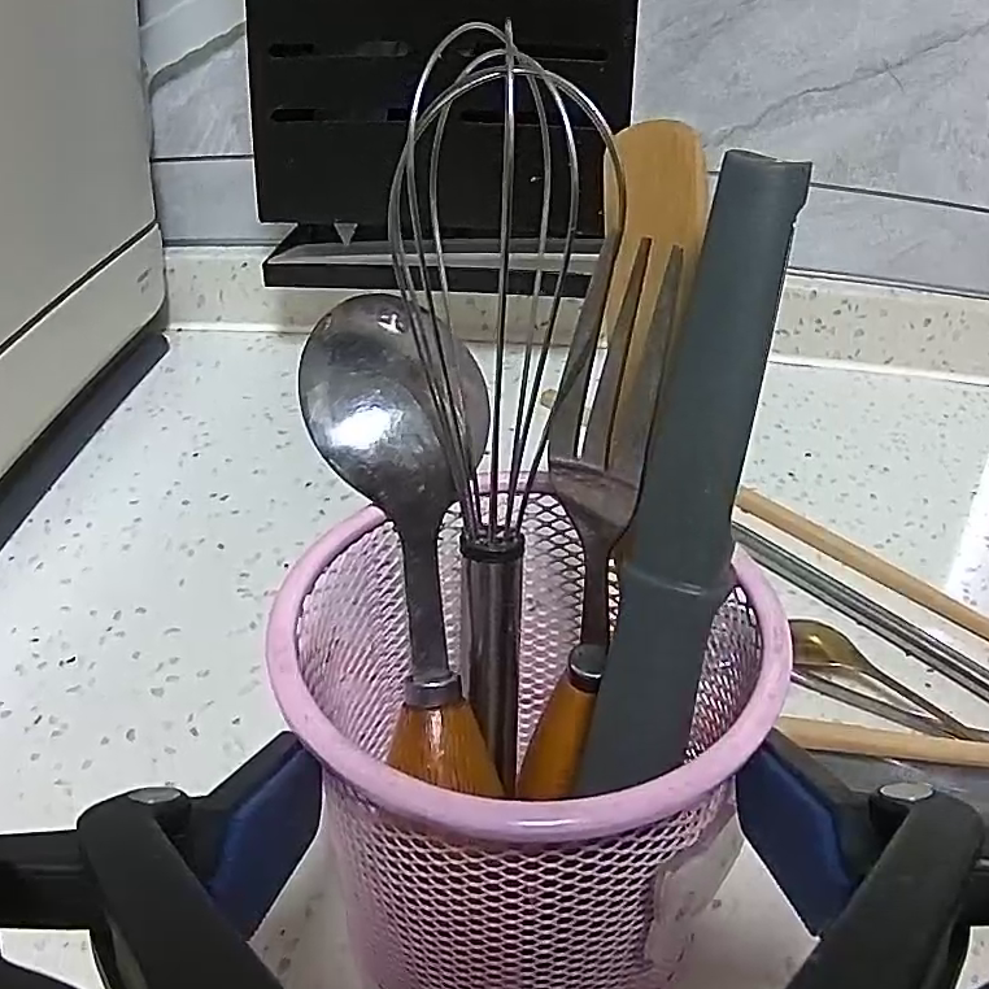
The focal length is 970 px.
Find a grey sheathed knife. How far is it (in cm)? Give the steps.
Location: (697, 486)
Endpoints: (642, 469), (737, 487)
Apparent size = √((737 - 642)² + (487 - 469)²) = 97 px
Physical size ≈ 1.5 cm
Depth = focal length · physical size / apparent size = 970 · 1.5 / 97 = 15.0 cm
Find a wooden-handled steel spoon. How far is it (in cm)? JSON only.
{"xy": [392, 447], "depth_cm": 15.5}
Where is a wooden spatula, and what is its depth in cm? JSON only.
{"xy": [658, 226], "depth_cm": 16.9}
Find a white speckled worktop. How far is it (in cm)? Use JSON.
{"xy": [120, 589], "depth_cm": 30.7}
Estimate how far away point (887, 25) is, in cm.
37.0
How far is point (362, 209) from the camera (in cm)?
39.4
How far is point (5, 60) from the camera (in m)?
0.282
